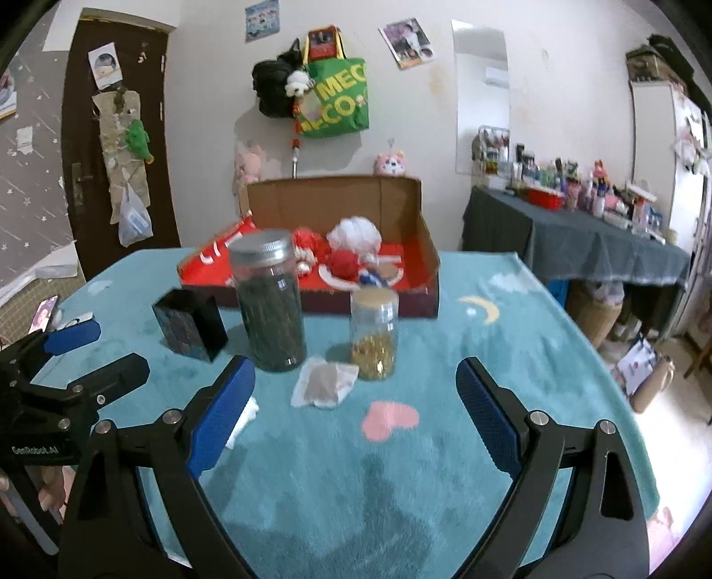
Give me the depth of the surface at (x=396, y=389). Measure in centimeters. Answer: It's 23.1 centimeters away.
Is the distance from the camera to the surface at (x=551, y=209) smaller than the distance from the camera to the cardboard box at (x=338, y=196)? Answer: No.
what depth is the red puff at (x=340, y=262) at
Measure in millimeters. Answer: The camera is 412 millimeters from the red puff at (x=340, y=262).
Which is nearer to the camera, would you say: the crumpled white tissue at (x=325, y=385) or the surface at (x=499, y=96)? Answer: the crumpled white tissue at (x=325, y=385)
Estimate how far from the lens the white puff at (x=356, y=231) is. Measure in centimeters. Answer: Its depth is about 45.2 centimeters.
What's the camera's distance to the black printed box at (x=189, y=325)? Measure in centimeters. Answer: The black printed box at (x=189, y=325) sits about 23.7 centimeters away.
